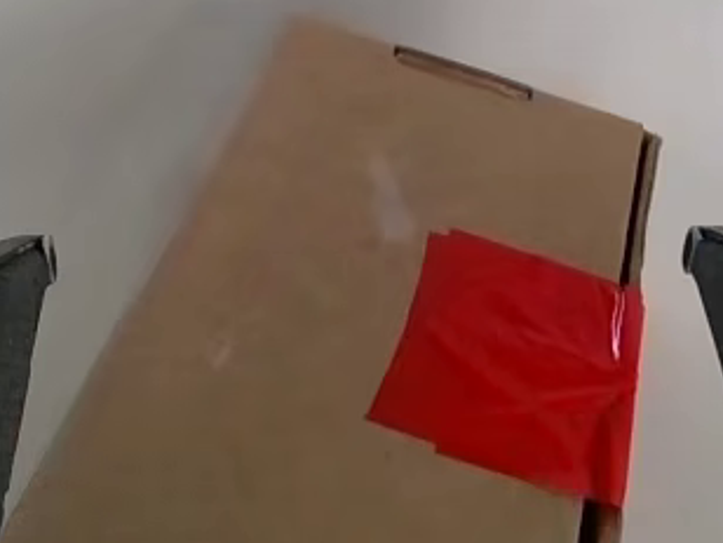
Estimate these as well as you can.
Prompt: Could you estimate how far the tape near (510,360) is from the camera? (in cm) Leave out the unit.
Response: 17.1

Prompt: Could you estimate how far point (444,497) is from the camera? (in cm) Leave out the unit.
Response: 15.5

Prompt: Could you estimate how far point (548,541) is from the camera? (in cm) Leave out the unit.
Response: 15.3

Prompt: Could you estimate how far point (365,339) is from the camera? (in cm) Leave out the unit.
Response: 17.0

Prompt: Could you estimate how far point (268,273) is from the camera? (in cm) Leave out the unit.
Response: 17.6

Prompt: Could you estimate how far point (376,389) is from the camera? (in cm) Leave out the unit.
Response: 16.5

